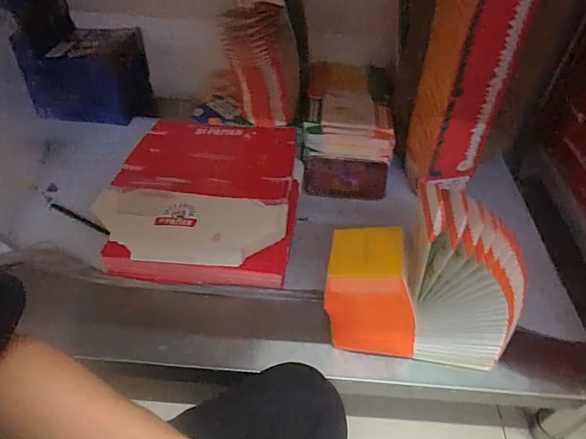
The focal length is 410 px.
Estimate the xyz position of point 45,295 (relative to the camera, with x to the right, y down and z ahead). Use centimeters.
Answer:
(-36.7, 11.3, 62.8)

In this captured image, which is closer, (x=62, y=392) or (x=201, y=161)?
(x=62, y=392)

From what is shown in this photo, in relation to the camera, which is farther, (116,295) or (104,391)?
(116,295)

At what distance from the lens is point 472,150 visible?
2.393 feet

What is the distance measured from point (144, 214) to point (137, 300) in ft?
0.432

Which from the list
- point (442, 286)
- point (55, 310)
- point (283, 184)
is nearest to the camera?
point (442, 286)

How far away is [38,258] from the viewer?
67.5 centimetres

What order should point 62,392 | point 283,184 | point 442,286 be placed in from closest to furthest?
point 62,392 → point 442,286 → point 283,184

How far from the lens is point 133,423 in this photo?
37.8 cm

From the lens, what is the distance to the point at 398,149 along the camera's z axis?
79.7 cm

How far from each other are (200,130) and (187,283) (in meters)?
0.335

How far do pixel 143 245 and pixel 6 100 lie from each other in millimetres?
448

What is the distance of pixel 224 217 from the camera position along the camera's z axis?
649 millimetres

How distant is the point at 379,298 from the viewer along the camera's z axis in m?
0.513

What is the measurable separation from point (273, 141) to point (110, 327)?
0.431 m

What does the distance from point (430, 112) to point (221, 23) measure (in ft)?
1.508

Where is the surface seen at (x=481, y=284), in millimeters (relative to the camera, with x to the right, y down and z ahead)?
(207, 71, 442)

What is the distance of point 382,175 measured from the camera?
0.797 m

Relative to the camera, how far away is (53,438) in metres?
0.363

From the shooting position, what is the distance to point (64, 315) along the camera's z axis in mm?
614

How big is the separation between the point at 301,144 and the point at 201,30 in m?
0.346

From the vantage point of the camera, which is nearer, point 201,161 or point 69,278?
point 69,278

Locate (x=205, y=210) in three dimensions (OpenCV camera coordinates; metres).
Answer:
(-0.138, -0.015, 0.661)
